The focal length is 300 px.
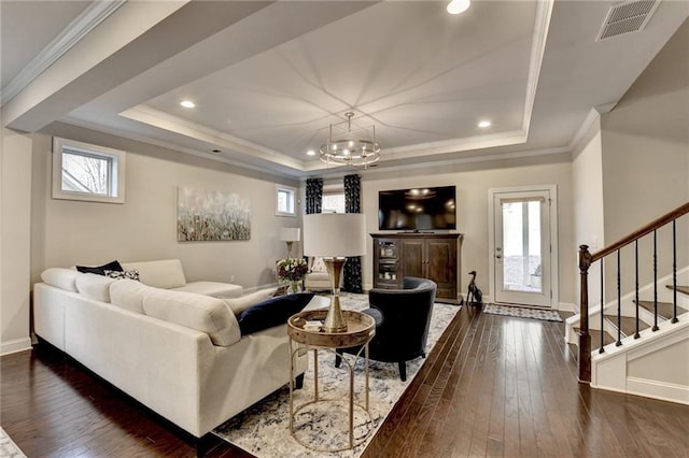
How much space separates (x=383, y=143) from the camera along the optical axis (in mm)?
5398

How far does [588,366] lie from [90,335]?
14.0 ft

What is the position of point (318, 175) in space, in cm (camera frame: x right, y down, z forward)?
(-64, -129, 725)

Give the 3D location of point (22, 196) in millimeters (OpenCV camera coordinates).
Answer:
(-3570, -364, 3318)

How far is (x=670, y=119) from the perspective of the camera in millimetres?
3145

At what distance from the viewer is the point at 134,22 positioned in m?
1.92

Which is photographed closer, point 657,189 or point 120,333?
point 120,333

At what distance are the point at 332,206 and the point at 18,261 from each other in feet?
17.5

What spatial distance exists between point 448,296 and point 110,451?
16.3 feet

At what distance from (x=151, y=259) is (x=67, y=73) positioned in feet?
9.15

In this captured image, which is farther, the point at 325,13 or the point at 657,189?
the point at 657,189

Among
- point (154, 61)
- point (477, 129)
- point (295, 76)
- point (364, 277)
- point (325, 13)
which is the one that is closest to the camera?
point (325, 13)

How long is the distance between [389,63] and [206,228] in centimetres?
407

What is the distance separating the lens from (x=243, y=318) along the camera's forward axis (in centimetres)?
198

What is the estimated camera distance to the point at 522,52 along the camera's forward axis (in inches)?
103

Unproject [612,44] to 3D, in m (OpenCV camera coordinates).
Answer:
(1.96, -1.35, 2.20)

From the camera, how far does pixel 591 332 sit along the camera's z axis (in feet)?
10.4

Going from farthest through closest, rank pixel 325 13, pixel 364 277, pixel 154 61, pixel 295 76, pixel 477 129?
1. pixel 364 277
2. pixel 477 129
3. pixel 295 76
4. pixel 154 61
5. pixel 325 13

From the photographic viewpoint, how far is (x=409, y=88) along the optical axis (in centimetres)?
329

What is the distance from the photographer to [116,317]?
2227mm

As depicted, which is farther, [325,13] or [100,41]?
[100,41]

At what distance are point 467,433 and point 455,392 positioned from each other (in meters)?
0.51

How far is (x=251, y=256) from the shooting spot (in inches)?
242
